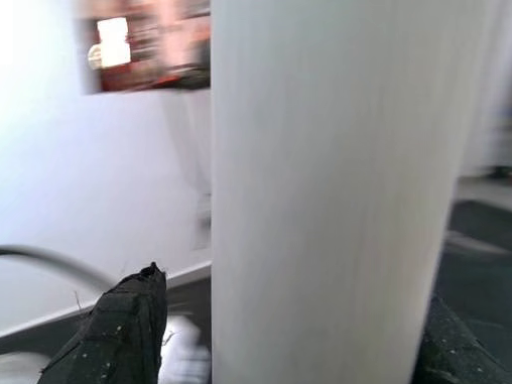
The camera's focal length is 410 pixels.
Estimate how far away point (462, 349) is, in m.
0.07
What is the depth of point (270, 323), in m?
0.06
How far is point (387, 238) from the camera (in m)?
0.05
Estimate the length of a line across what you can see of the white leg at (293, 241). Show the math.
Actual size ≈ 3.5 cm
Endpoints: (212, 241), (442, 241)
Size in the image = 442 − 212 = 230 px
